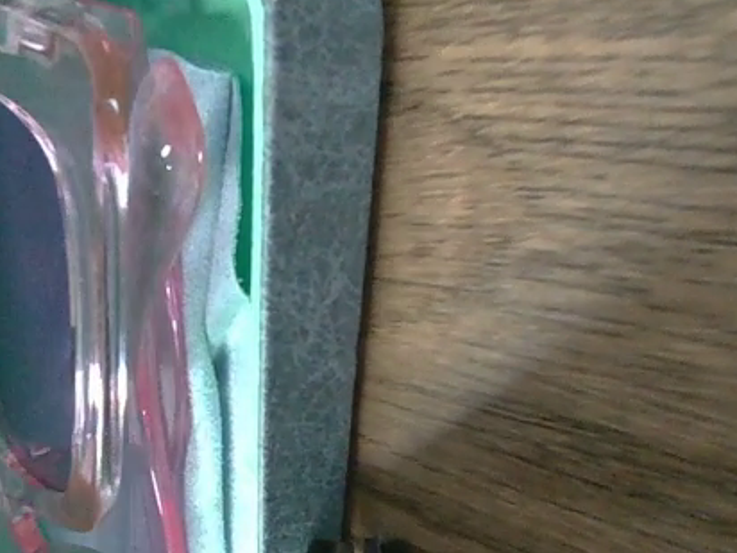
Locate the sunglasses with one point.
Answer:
(47, 310)

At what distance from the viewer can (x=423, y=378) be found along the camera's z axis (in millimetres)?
80

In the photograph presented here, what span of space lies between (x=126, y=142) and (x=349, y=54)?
2.5 cm

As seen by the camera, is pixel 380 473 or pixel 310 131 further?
pixel 380 473

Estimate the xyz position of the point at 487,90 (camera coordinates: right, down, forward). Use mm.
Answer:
(11, -17, 65)

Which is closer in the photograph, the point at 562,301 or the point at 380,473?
the point at 562,301

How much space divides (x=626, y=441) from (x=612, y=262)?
0.68 inches

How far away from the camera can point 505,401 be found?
0.240 ft

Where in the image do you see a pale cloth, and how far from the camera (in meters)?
[229,383], 0.073 meters

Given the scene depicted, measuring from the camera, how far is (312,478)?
0.261ft

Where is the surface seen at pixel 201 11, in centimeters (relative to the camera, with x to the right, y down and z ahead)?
(-1.6, -2.5, 6.7)

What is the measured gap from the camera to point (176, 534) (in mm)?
86

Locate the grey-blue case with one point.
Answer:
(315, 256)

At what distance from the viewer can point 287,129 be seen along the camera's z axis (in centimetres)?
6.1

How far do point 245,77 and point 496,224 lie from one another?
0.027m

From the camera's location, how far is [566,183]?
6.3cm

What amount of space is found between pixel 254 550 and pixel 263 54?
0.175 ft

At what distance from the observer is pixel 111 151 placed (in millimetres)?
74

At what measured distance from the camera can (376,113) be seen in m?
0.071
